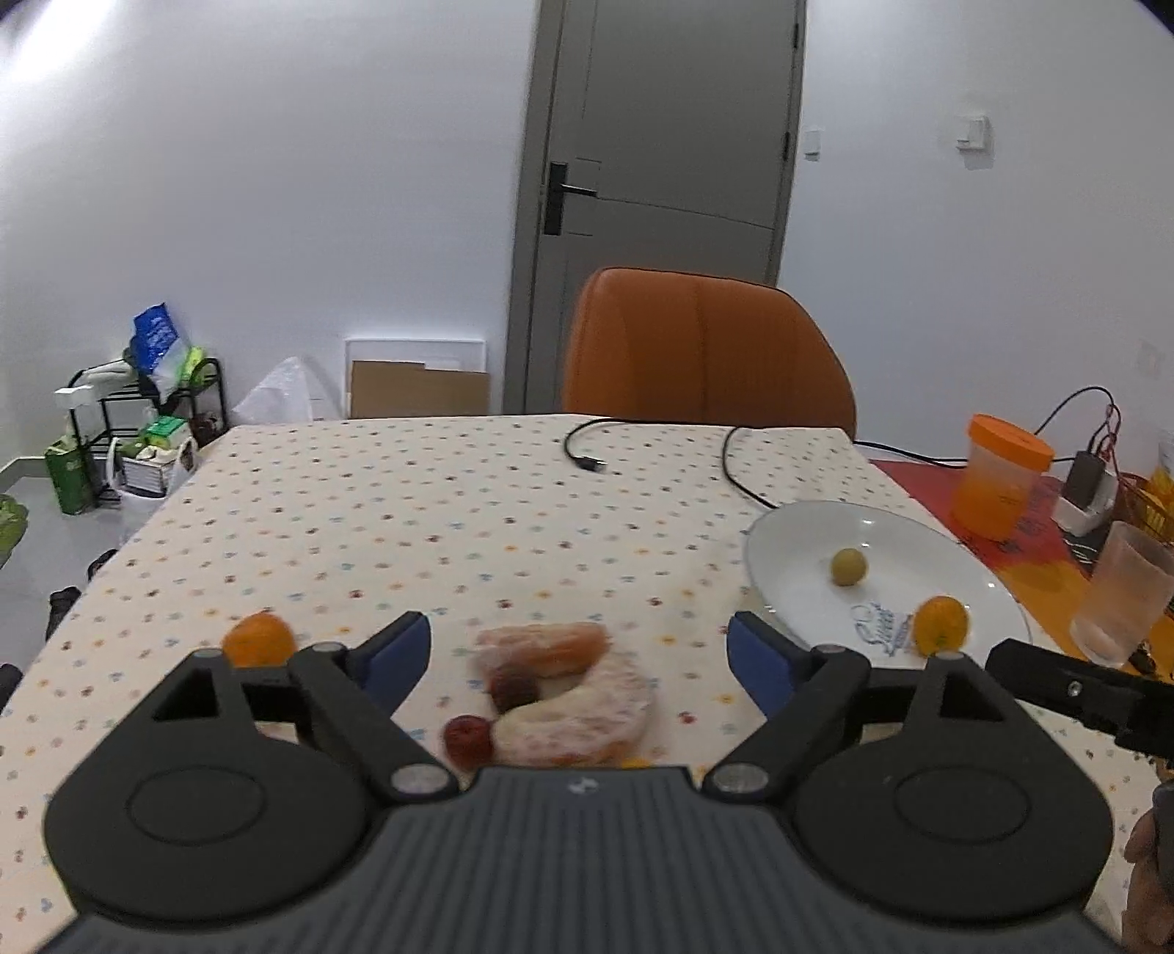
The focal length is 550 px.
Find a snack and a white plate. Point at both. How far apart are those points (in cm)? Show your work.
Snack: at (548, 650), depth ≈ 25.5 cm
White plate: at (792, 544), depth ≈ 35.4 cm
Difference in the image plane ≈ 16.5 cm
Depth difference = 35.4 - 25.5 = 9.9 cm
Straight-line distance = √(difference in the image plane² + depth difference²) = √(16.5² + 9.9²) = 19.2 cm
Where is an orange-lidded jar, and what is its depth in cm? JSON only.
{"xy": [1004, 461], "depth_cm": 41.1}
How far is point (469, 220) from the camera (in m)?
1.491
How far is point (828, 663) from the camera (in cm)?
9.1
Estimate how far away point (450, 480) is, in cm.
43.9
